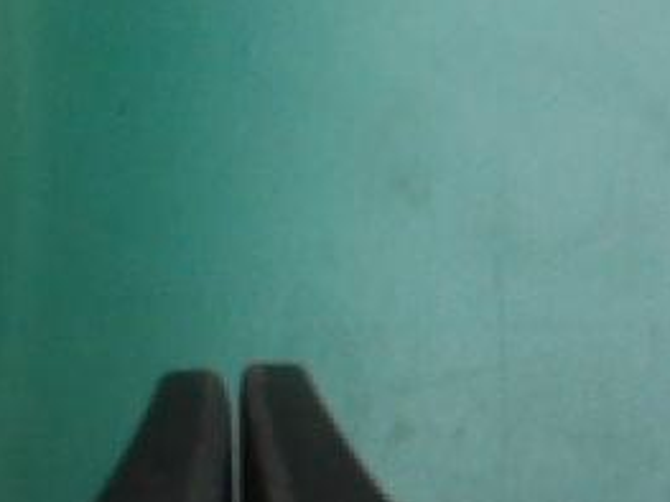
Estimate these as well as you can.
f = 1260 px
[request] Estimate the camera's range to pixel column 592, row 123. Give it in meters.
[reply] about 0.429 meters
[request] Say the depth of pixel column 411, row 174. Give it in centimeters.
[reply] about 41.9 centimeters
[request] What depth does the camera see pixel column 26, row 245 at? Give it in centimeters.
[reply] about 40.2 centimeters
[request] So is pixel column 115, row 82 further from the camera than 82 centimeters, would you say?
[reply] no
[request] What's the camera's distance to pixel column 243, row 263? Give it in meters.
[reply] about 0.405 meters
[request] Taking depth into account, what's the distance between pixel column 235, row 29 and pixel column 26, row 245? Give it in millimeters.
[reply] about 104 millimeters
